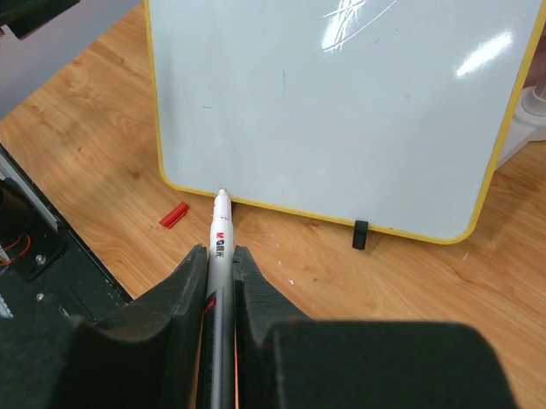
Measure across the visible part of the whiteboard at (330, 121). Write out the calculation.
True size: about 34.0 cm
Endpoints: (157, 121), (508, 121)
Size in pixels = 508 - 157 = 351 px
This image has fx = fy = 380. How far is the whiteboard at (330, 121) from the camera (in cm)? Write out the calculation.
Distance = focal length * true size / size in pixels = 380 * 34.0 / 351 = 36.8 cm
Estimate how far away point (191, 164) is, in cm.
44.4
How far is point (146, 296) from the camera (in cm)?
9.4
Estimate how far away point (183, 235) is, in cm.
47.3
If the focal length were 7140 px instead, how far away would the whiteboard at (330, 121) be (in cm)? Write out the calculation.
Distance = focal length * true size / size in pixels = 7140 * 34.0 / 351 = 691.6 cm
